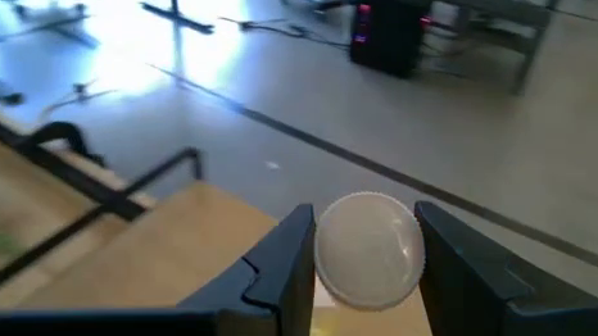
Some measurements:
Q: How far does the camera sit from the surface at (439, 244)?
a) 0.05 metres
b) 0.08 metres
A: b
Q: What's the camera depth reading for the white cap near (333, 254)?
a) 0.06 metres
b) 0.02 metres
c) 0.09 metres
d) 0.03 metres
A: c
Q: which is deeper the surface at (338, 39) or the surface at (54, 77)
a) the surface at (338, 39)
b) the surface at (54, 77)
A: a
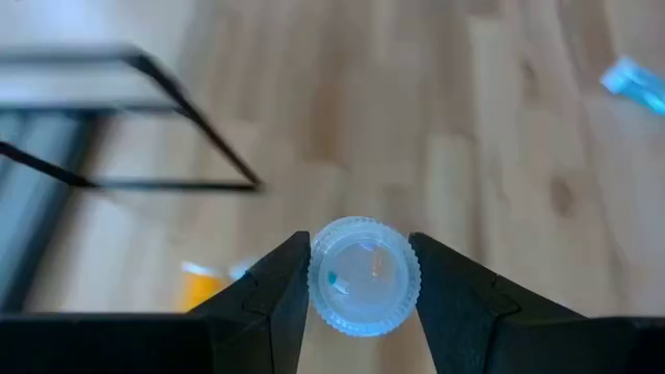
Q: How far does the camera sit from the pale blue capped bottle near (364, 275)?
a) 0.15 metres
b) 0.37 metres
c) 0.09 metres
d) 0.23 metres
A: c
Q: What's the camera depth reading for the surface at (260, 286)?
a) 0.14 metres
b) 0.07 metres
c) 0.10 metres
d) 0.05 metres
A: b
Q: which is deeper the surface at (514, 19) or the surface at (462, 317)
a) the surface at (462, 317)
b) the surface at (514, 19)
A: b
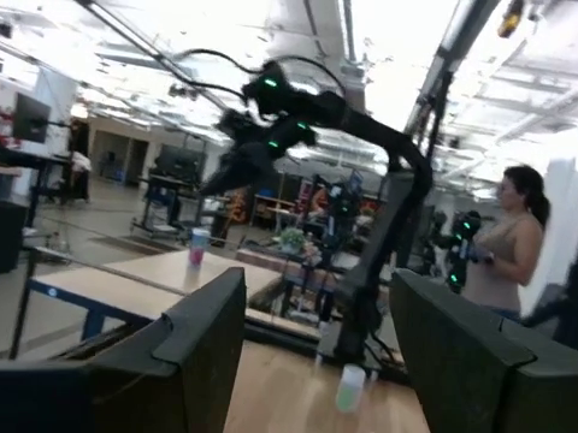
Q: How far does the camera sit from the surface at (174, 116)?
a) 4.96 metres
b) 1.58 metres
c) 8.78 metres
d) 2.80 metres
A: a
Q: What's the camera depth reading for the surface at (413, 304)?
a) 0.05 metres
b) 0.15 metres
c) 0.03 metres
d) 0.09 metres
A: d
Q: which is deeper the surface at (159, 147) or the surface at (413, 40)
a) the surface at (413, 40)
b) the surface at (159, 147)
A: b
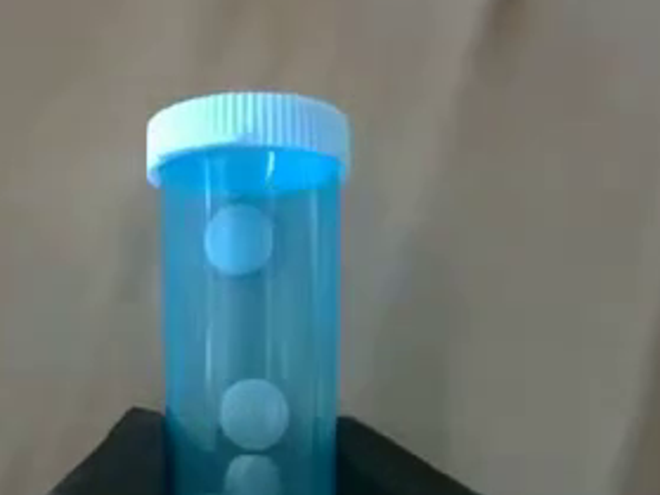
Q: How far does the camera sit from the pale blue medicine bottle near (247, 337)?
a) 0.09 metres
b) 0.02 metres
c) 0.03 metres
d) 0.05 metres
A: a
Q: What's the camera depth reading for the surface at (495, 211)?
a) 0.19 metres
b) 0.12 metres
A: b
